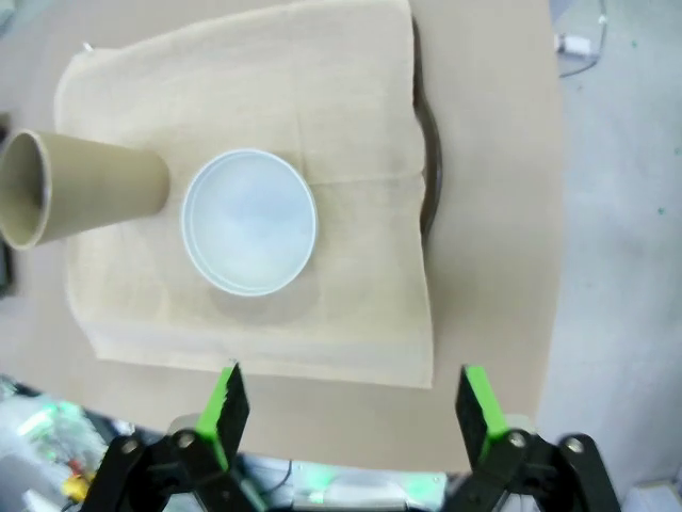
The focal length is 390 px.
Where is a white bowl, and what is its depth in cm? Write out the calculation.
Position in the image: (247, 221)
Opposite edges: (249, 149), (249, 296)
Span in the image = 296 − 149 = 147 px
Physical span ≈ 11.4 cm
Depth = focal length × physical span / span in the image = 390 × 11.4 / 147 = 30.2 cm
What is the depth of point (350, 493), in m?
0.52
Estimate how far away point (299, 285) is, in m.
0.34
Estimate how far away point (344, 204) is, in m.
0.32
